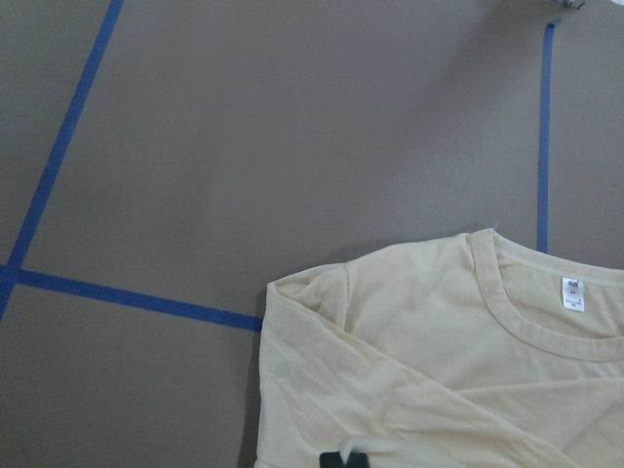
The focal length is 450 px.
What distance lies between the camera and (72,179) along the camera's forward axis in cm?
33.5

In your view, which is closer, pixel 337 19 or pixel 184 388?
pixel 184 388

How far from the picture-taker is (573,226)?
0.399m

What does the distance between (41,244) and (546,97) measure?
0.453m

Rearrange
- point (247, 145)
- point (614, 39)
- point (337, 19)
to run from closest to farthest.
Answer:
point (247, 145) < point (337, 19) < point (614, 39)

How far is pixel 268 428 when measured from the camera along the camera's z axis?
308 millimetres

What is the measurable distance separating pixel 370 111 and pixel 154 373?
0.891ft

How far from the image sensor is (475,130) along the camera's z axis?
410 mm

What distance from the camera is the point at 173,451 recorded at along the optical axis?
0.298m

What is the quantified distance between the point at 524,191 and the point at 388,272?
0.151 m

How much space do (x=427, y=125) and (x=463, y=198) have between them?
0.073 metres

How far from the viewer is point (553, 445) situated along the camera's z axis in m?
0.340

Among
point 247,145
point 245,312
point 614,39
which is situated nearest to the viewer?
point 245,312

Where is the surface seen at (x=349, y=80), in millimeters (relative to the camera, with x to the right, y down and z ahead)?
(33, -138, 402)

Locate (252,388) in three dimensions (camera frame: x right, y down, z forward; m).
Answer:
(-0.042, 0.106, 0.318)

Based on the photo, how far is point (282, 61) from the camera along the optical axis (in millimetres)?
395

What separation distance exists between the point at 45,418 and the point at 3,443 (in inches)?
1.07

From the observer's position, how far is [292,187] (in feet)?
1.196

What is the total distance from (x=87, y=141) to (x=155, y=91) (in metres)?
0.067

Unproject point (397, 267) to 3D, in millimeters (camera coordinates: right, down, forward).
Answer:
(67, 24, 358)

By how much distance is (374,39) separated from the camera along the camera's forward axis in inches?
16.47

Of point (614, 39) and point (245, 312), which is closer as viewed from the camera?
point (245, 312)

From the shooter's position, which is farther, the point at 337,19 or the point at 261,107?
the point at 337,19
